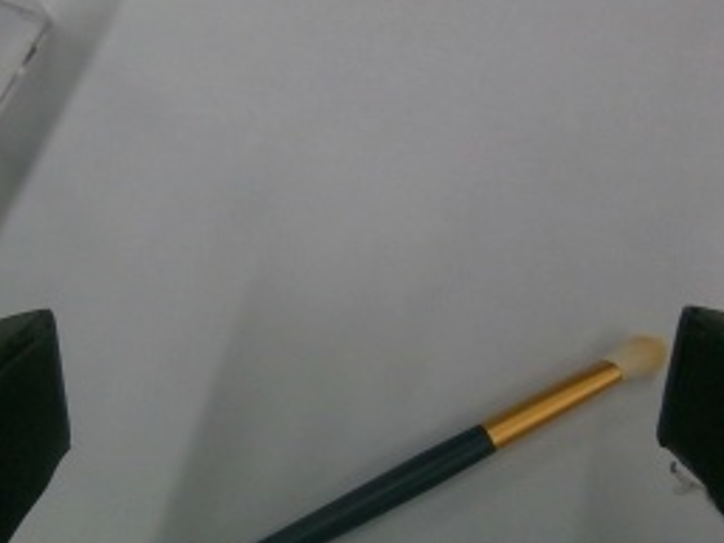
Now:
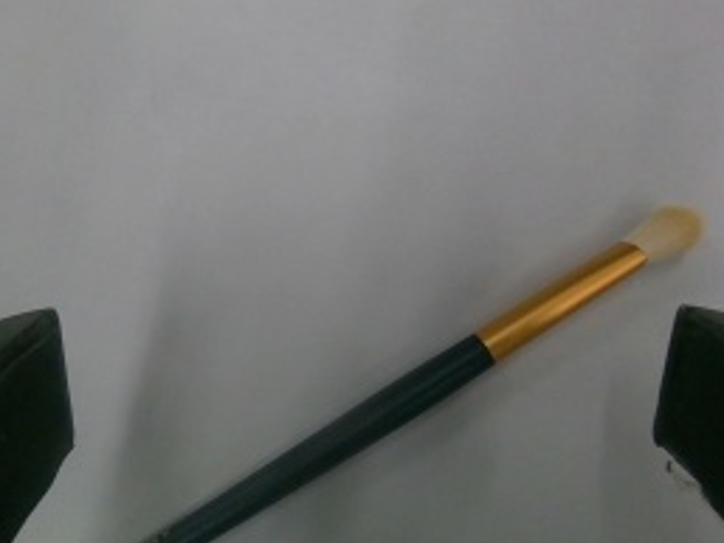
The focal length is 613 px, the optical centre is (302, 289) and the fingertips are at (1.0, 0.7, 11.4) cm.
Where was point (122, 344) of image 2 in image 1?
[180, 414]
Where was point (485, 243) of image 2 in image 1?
[491, 350]
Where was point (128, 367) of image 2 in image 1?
[182, 434]
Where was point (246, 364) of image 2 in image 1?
[282, 437]
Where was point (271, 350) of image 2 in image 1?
[305, 425]
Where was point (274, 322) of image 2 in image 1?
[310, 401]
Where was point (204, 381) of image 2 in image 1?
[244, 450]
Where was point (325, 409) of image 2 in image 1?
[347, 480]
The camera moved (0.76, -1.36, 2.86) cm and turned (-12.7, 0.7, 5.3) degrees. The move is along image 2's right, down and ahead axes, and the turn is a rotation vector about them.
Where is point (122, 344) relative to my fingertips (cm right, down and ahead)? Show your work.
Same point in image 1: (180, 414)
Lens distortion: small
Corrected for the turn = (180, 414) rotated by (12.7, -0.7, -5.3) degrees = (181, 288)
Parallax in x = 181 - 122 = 59 px
Pixels from centre = 181 - 302 = -121 px
Depth = (focal length · move right - pixels from centre · move ahead) / parallax = (613 · 0.76 - (-121) · 2.86) / 59 = (465.88 - (-346.06)) / 59 = 811.94 / 59 = 13.8 cm
Right of the camera = (x - centre x) · depth / focal length = (122 - 302) · 13.8 / 613 = -4.1 cm
Down from the camera = (y - centre y) · depth / focal length = (344 - 289) · 13.8 / 613 = 1.2 cm
From the fingertips = (right, down, depth) - fingertips = (-4.1, 1.2, 13.8) - (1.0, 0.7, 11.4) = (-5.1, 0.5, 2.4) cm
Is that point where the fingertips would close? no
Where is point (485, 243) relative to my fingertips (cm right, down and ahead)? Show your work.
Same point in image 1: (491, 350)
Lens distortion: small
Corrected for the turn = (491, 350) rotated by (12.7, -0.7, -5.3) degrees = (482, 196)
Parallax in y = 196 - 243 = -47 px
Pixels from centre = 196 - 289 = -93 px
Depth = (focal length · move down - pixels from centre · move ahead) / parallax = (613 · (-1.36) - (-93) · 2.86) / (-47) = (-833.68 - (-265.98)) / (-47) = -567.7 / (-47) = 12.1 cm
Right of the camera = (x - centre x) · depth / focal length = (485 - 302) · 12.1 / 613 = 3.6 cm
Down from the camera = (y - centre y) · depth / focal length = (243 - 289) · 12.1 / 613 = -0.9 cm
From the fingertips = (right, down, depth) - fingertips = (3.6, -0.9, 12.1) - (1.0, 0.7, 11.4) = (2.6, -1.6, 0.7) cm
Is that point where the fingertips would close? maybe
